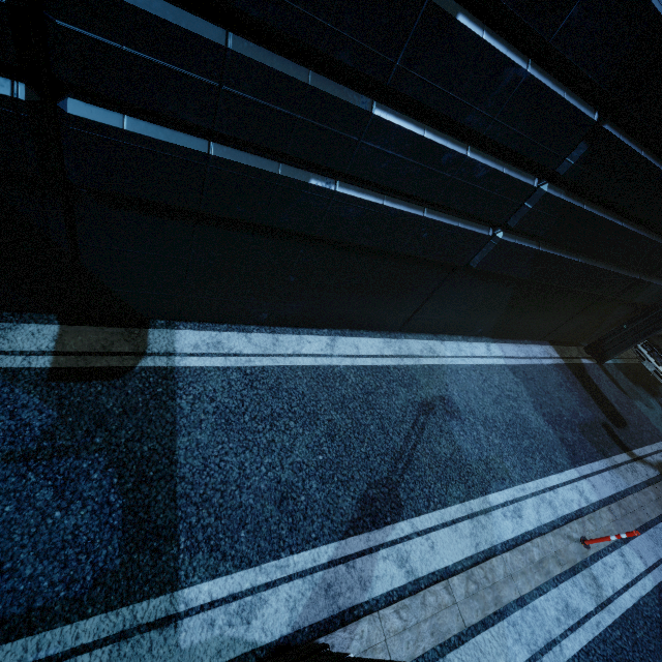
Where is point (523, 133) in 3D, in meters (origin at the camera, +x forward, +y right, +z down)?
(4.22, 2.46, -2.51)

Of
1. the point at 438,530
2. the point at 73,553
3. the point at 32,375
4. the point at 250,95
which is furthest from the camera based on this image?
the point at 438,530

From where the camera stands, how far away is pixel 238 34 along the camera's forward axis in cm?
284

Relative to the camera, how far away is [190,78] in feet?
9.44

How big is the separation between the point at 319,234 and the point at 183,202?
5.71ft

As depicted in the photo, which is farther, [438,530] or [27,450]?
[438,530]

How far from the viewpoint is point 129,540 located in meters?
3.61

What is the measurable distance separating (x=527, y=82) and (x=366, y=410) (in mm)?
5096

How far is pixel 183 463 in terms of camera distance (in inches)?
169

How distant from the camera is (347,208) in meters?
4.39

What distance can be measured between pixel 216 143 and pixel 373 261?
3.04 meters

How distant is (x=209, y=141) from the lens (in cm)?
339

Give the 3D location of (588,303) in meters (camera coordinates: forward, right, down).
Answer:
(9.48, 7.36, -0.78)

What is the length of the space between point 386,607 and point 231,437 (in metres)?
2.98

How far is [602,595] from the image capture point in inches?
225

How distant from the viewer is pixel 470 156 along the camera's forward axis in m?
4.27

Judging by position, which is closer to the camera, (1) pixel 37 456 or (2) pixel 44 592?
(2) pixel 44 592

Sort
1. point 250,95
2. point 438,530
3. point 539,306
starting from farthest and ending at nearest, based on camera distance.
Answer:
point 539,306 > point 438,530 > point 250,95

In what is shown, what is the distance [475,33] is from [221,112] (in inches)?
100

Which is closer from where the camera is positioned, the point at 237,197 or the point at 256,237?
the point at 237,197

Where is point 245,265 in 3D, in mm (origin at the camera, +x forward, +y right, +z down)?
(4977, -1283, -988)

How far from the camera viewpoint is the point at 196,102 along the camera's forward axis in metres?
3.03

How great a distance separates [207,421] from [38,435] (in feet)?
6.09
